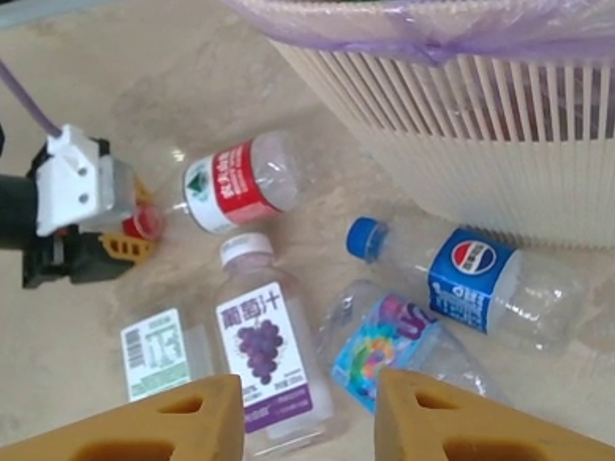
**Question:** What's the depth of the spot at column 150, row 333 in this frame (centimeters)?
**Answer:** About 47.9 centimeters

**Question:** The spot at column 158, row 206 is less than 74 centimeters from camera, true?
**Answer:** Yes

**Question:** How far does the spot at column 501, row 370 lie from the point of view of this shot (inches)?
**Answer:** About 16.5 inches

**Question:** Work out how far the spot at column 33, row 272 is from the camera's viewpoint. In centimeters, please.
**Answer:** About 46.2 centimeters

